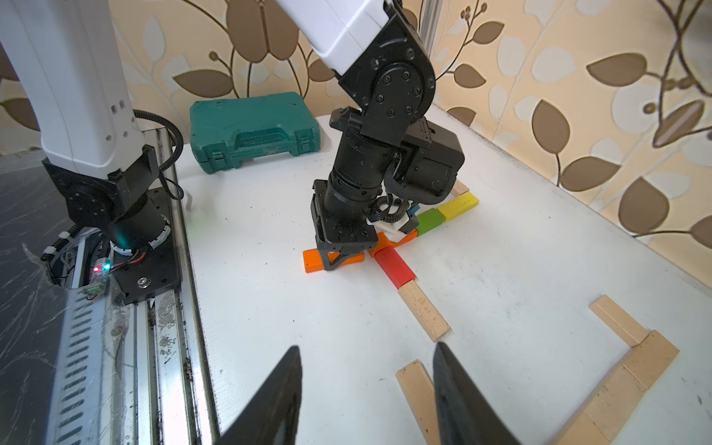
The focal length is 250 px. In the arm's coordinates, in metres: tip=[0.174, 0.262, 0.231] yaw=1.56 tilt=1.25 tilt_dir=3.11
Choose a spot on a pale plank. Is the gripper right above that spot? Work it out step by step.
Pale plank: at (418, 393)
Spot straight below the gripper: (345, 438)
Error right in the image ~ 0.078 m
Error up in the image ~ 0.035 m
Image right, in the arm's axes = (cos(yaw), sin(yaw)) = (cos(1.56), sin(1.56)) = (0.011, 1.000)
Image up, in the arm's axes = (-sin(yaw), cos(yaw)) = (-1.000, 0.011)
Move = error right * image right + error up * image up = 0.078 * (0.011, 1.000) + 0.035 * (-1.000, 0.011) = (-0.034, 0.078) m
Goal = tip + move = (0.174, 0.262) + (-0.034, 0.078) = (0.140, 0.340) m
Length of the move = sqrt((-0.034)**2 + 0.078**2) = 0.085 m
Lined up (within 0.02 m)? 0.085 >= 0.02, so no
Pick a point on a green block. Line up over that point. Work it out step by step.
Green block: at (429, 221)
Spot straight below the gripper: (345, 438)
Error right in the image ~ 0.135 m
Error up in the image ~ 0.276 m
Image right, in the arm's axes = (cos(yaw), sin(yaw)) = (cos(1.56), sin(1.56)) = (0.011, 1.000)
Image up, in the arm's axes = (-sin(yaw), cos(yaw)) = (-1.000, 0.011)
Move = error right * image right + error up * image up = 0.135 * (0.011, 1.000) + 0.276 * (-1.000, 0.011) = (-0.275, 0.138) m
Goal = tip + move = (0.174, 0.262) + (-0.275, 0.138) = (-0.101, 0.400) m
Length of the move = sqrt((-0.275)**2 + 0.138**2) = 0.308 m
Lined up before moving (within 0.02 m)? 0.308 >= 0.02, so no
